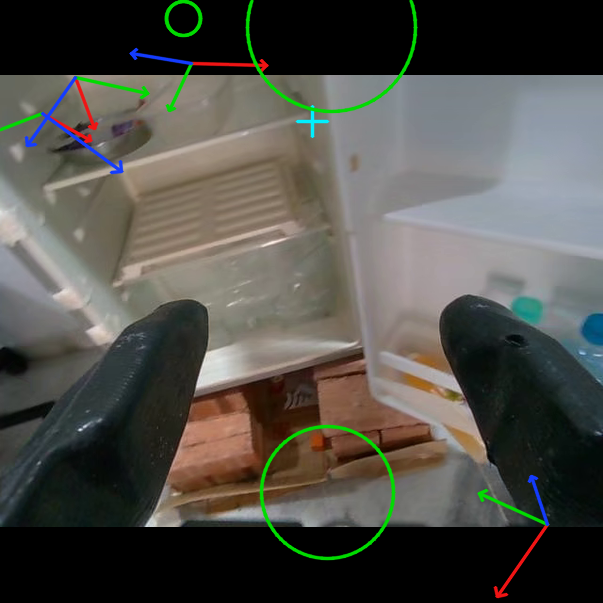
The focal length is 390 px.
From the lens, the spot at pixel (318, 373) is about 77.7 cm away.
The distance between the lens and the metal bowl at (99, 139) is 54.7 cm.
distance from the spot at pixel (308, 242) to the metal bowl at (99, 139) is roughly 35.7 cm
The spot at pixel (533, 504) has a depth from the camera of 6.6 cm.
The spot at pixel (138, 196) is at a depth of 80.5 cm.
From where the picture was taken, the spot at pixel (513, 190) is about 34.1 cm away.
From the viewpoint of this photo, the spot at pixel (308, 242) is 68.8 cm away.
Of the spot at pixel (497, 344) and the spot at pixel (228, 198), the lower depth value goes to the spot at pixel (497, 344).
